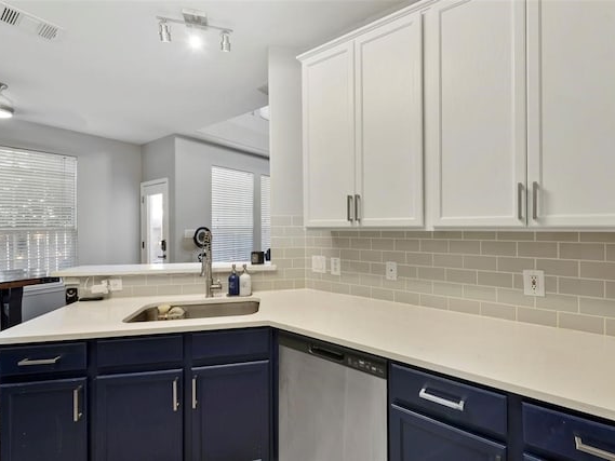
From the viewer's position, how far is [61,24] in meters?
2.17

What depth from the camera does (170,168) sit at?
468 cm

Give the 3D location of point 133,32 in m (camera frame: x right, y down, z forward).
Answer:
(-1.17, -1.34, 2.26)

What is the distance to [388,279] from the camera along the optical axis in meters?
1.98

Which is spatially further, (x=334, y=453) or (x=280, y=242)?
(x=280, y=242)

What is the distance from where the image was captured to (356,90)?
5.71ft

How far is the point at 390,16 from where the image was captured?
158cm

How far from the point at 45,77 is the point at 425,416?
3748 mm

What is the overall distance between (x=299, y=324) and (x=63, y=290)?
4252mm

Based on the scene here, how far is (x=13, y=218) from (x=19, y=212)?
0.33 ft

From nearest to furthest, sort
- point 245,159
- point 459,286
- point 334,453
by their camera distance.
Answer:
point 334,453 < point 459,286 < point 245,159

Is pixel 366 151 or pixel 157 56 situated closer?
pixel 366 151

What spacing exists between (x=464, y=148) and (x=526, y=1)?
1.84 feet

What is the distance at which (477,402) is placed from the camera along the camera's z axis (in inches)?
39.9

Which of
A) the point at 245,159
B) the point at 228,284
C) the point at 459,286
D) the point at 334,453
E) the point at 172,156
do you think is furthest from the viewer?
the point at 245,159

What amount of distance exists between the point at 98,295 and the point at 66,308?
188mm

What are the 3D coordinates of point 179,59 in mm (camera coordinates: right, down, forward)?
(-997, -1344, 2614)

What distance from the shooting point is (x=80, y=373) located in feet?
5.07

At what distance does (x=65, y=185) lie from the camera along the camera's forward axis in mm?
4430

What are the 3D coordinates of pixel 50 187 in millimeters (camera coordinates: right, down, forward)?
(-3246, -548, 4285)

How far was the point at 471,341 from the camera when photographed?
1275 mm

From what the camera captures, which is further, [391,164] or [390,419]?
[391,164]

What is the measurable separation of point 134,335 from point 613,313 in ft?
6.77
